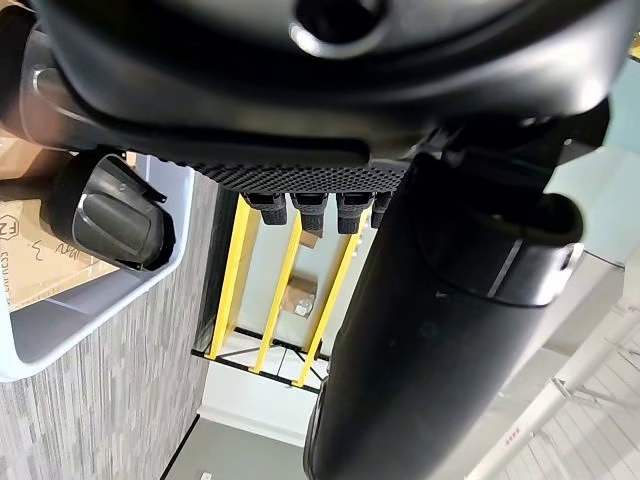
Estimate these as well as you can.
Distance of point (57,186) from the lens?
1: 1.092 m
2: 0.632 m
3: 1.889 m
4: 0.365 m
=> 4
Ranking point (453,68) and point (424,412) by distance from the camera, which comes out farther?
1: point (424,412)
2: point (453,68)
=> 1
How far off is point (226,99) from whoever took this picture?
1: 0.056 m
2: 0.080 m
3: 0.039 m
=> 1
Given point (105,239) and point (172,99), return the one closer to the camera.
1: point (105,239)
2: point (172,99)
=> 2
camera to point (500,104) distance pls
1: 0.556 m
2: 0.119 m
3: 0.055 m
4: 0.257 m
=> 3
Estimate how far point (500,104) lies from point (226,99) in the physical scene.
1: 0.050 m
2: 0.029 m
=> 1
How far is it from point (424,412) over to point (172,99)?
1: 0.018 m
2: 0.088 m
3: 0.040 m
4: 0.008 m
=> 2
